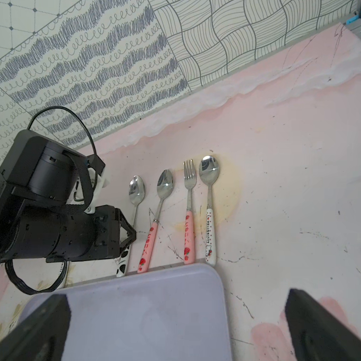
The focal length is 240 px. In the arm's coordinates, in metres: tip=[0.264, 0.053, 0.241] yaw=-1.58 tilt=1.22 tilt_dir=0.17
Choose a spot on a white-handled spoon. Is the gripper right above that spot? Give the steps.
White-handled spoon: pixel (208, 197)
Spot straight below the gripper: (269, 358)
Offset right in the image ~ -0.046 m
Offset up in the image ~ 0.201 m
Image right, in the arm's axes = (cos(yaw), sin(yaw)) = (cos(-1.58), sin(-1.58)) = (-0.009, -1.000)
Image up, in the arm's axes = (-sin(yaw), cos(yaw)) = (1.000, -0.009)
Move = offset right * image right + offset up * image up = -0.046 * (-0.009, -1.000) + 0.201 * (1.000, -0.009) = (0.201, 0.044) m
New position = tip + move = (0.264, 0.053) + (0.201, 0.044) = (0.465, 0.097) m
Distance to move = sqrt(0.201**2 + 0.044**2) = 0.206 m
Lined up (within 0.02 m)? 0.206 >= 0.02, so no
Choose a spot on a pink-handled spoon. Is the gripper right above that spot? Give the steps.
Pink-handled spoon: pixel (164, 188)
Spot straight below the gripper: (269, 358)
Offset right in the image ~ -0.125 m
Offset up in the image ~ 0.237 m
Image right, in the arm's axes = (cos(yaw), sin(yaw)) = (cos(-1.58), sin(-1.58)) = (-0.009, -1.000)
Image up, in the arm's axes = (-sin(yaw), cos(yaw)) = (1.000, -0.009)
Move = offset right * image right + offset up * image up = -0.125 * (-0.009, -1.000) + 0.237 * (1.000, -0.009) = (0.238, 0.123) m
New position = tip + move = (0.264, 0.053) + (0.238, 0.123) = (0.502, 0.176) m
Distance to move = sqrt(0.238**2 + 0.123**2) = 0.268 m
Lined up (within 0.02 m)? 0.268 >= 0.02, so no
